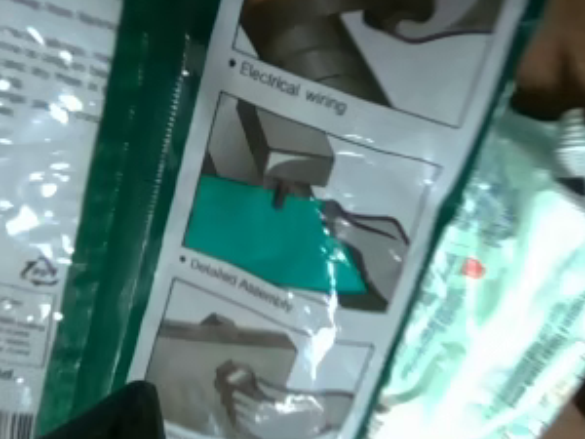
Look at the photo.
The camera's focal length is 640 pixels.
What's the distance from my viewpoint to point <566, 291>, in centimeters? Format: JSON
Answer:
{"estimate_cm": 14.7}
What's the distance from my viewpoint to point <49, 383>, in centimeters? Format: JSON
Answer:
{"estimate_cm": 17.1}
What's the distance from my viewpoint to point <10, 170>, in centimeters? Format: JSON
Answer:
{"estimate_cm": 15.0}
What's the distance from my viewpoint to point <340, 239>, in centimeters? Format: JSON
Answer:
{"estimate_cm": 14.2}
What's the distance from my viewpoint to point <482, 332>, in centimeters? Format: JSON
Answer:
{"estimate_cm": 15.6}
